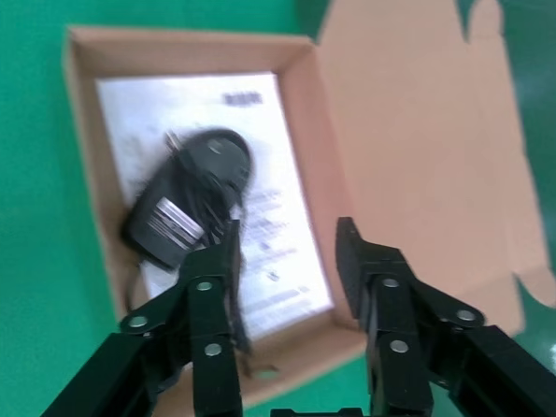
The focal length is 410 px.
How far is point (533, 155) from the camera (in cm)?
44.1
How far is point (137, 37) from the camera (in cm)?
25.5
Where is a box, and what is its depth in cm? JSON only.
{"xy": [398, 101], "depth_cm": 35.9}
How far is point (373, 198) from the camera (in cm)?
33.7
